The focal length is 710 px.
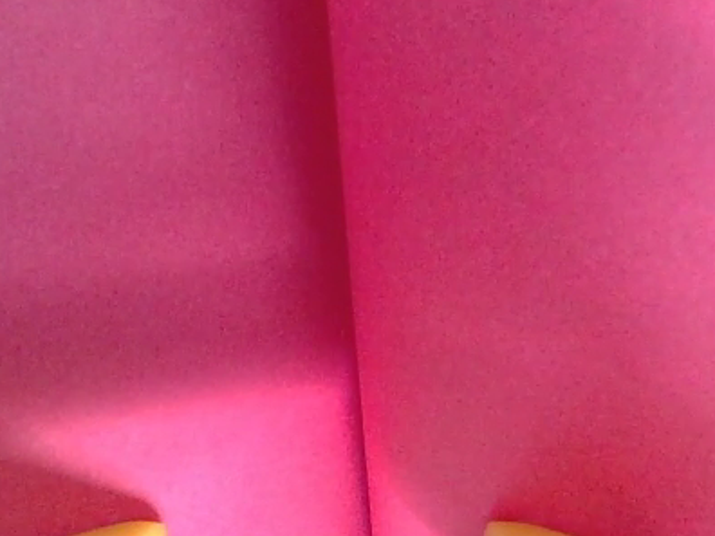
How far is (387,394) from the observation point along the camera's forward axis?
0.094m

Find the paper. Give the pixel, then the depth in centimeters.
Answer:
(91, 213), 6.7 centimeters

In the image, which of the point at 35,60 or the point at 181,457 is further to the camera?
the point at 181,457

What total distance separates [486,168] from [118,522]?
60 mm

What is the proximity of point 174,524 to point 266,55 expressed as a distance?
2.21 inches

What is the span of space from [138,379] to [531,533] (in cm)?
4.9

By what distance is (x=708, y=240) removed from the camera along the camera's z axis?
0.073 metres

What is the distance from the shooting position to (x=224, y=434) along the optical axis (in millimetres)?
86

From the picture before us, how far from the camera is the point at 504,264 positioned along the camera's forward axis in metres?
0.079

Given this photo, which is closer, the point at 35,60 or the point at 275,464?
the point at 35,60

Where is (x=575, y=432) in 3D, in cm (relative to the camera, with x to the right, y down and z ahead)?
(2.4, 1.8, 8.1)

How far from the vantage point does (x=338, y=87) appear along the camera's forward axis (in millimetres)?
83

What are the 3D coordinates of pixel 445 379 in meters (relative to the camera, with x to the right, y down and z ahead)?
(0.010, 0.014, 0.086)

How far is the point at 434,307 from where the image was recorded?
0.277ft

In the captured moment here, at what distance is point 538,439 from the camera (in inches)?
3.24

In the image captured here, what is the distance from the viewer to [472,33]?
2.91 inches

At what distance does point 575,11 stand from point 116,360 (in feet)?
0.191
